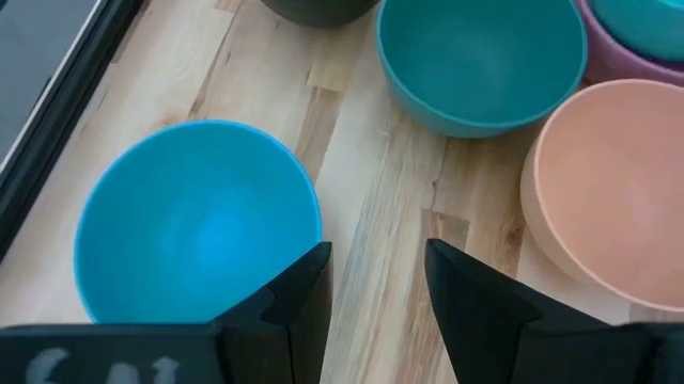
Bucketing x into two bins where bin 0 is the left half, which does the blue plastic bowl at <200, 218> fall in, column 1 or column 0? column 0
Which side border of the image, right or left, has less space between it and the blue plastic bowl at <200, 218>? left
